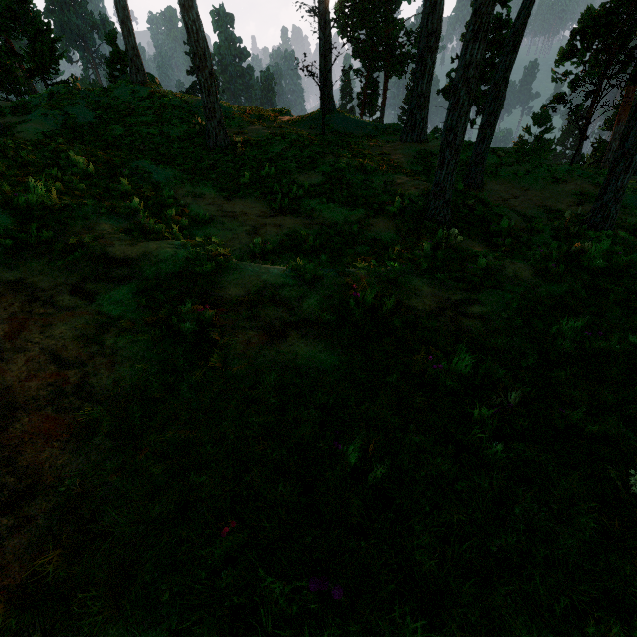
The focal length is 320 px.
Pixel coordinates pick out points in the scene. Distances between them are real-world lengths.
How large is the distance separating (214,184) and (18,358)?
10.7m

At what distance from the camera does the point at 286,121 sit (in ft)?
66.5

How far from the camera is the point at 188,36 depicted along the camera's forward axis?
12609mm

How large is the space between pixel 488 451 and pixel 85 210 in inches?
335

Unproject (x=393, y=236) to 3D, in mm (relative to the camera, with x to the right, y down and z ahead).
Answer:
(2311, -2526, 9797)

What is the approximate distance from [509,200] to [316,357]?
42.8ft

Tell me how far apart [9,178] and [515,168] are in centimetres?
1940

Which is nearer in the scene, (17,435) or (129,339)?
(17,435)

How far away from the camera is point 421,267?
601 cm

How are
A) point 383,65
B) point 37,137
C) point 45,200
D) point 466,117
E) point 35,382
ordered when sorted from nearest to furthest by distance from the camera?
point 35,382
point 45,200
point 466,117
point 37,137
point 383,65

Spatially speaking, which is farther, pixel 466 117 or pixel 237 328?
pixel 466 117

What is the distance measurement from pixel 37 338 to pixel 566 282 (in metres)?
8.06

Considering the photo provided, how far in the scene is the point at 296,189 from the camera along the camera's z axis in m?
12.1

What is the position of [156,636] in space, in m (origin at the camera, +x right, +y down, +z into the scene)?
(-0.93, 1.83, 1.84)

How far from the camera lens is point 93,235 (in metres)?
5.87

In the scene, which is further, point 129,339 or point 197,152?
point 197,152

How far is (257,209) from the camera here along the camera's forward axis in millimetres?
11312

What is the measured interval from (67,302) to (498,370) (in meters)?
5.92

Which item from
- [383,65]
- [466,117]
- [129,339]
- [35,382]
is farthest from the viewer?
[383,65]

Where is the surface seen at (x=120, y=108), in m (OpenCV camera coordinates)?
(-11.16, -11.83, 17.98)

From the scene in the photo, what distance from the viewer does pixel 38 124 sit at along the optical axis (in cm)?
1406

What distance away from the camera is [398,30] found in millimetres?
46156

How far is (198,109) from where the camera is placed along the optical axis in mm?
19062
